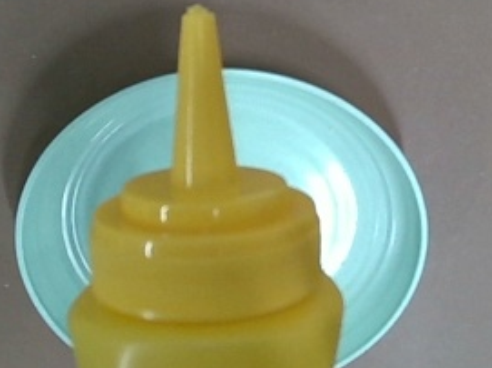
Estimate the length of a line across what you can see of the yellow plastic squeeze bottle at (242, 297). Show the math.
True size ≈ 3.7 cm
Edges: (92, 270), (340, 315)
Size in pixels = √((340 - 92)² + (315 - 270)²) = 252 px
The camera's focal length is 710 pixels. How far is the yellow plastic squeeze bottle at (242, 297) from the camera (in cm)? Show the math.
Distance = focal length × true size / size in pixels = 710 × 3.7 / 252 = 10.4 cm
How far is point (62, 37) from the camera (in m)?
0.310
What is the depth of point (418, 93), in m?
0.335
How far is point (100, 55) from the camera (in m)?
0.315
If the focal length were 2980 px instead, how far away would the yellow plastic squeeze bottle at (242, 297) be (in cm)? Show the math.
Distance = focal length × true size / size in pixels = 2980 × 3.7 / 252 = 43.8 cm
